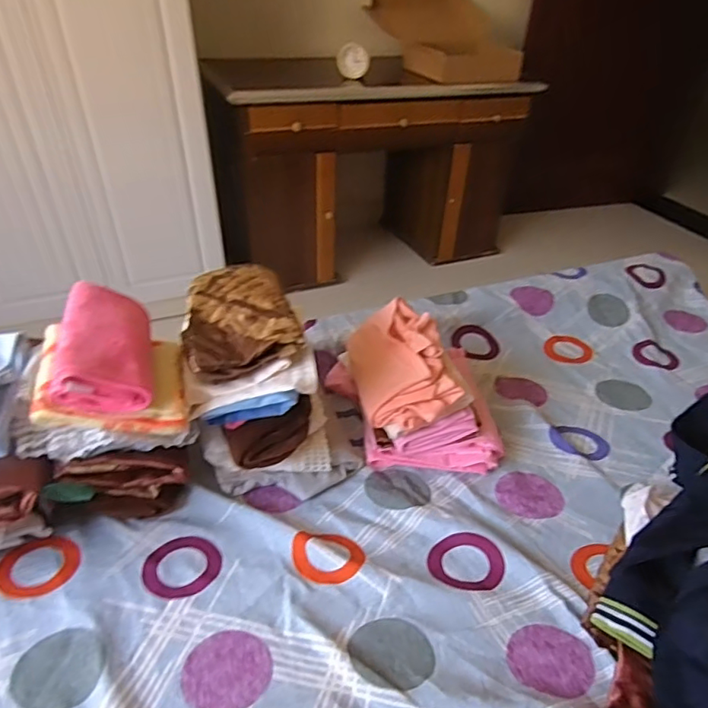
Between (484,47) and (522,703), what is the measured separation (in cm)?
191.0

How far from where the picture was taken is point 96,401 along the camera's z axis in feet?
1.970

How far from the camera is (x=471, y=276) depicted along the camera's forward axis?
2.210 m

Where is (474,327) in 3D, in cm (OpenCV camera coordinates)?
(24.1, -4.5, 109.7)

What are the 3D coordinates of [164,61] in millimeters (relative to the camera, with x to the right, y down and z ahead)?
(-454, -692, 1461)

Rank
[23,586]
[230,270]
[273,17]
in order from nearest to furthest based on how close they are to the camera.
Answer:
[23,586], [230,270], [273,17]

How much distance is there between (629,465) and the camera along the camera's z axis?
0.832m

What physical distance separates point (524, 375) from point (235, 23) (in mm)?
1428

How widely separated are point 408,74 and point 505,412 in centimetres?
139.2

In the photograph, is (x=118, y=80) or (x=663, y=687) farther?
(x=118, y=80)

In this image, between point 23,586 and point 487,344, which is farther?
point 487,344

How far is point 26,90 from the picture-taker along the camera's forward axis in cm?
138.4

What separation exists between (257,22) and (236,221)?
1.982 ft

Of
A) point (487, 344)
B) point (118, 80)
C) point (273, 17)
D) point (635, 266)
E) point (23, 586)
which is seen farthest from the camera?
point (273, 17)

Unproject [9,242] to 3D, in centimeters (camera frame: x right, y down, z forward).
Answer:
(-88.2, -27.1, 150.3)

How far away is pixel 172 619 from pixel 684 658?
1.858 feet

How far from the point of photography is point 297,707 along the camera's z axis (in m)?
0.531

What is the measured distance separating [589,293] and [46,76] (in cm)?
132.0

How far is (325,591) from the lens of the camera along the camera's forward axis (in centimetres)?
64.3

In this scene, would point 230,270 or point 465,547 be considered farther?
point 230,270

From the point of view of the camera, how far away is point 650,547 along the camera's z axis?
0.620 m

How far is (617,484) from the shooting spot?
2.611 ft

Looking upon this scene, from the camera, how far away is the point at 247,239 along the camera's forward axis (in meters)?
1.775
